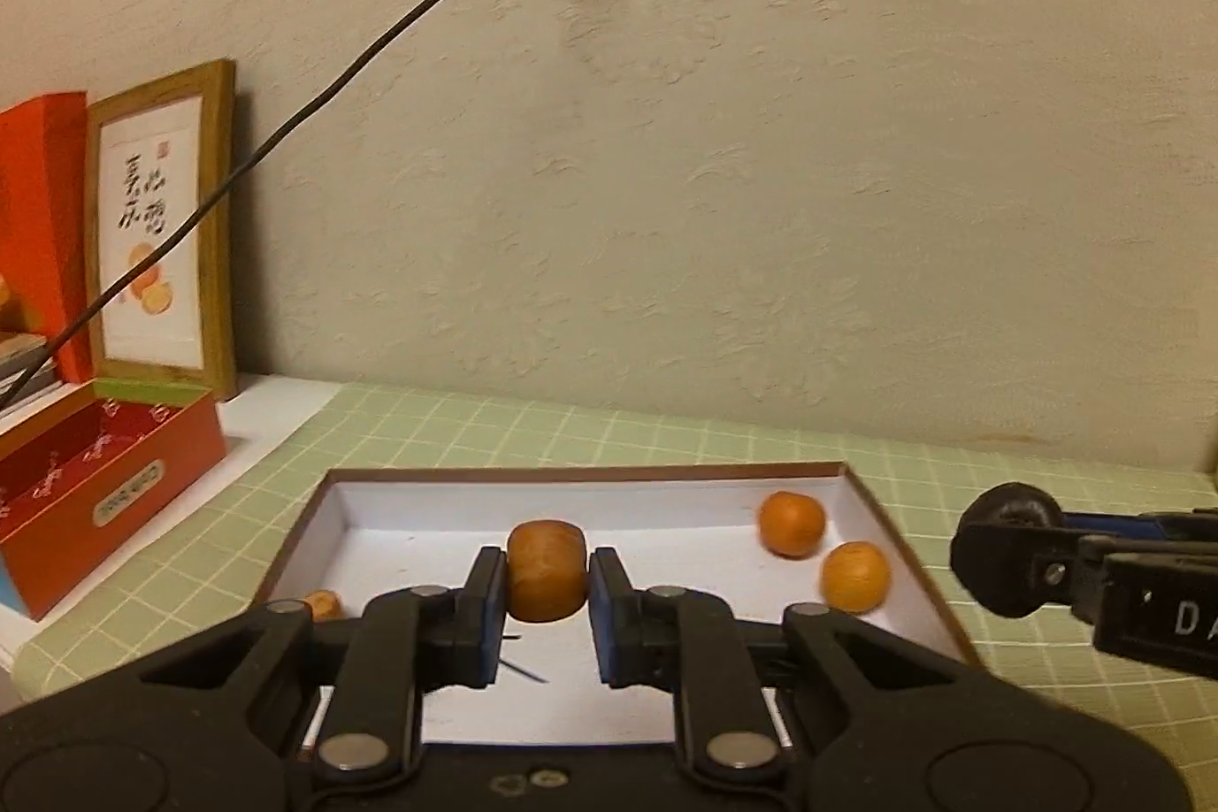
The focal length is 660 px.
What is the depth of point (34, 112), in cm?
54.5
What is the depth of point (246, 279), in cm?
65.8
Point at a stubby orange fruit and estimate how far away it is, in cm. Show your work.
Location: (789, 518)
Opposite edges: (782, 555), (798, 493)
Apparent size = √((798 - 782)² + (555 - 493)²) = 64 px
Physical size ≈ 3.7 cm
Depth = focal length · physical size / apparent size = 660 · 3.7 / 64 = 38.2 cm
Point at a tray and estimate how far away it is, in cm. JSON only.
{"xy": [377, 531], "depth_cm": 41.0}
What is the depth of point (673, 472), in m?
0.397
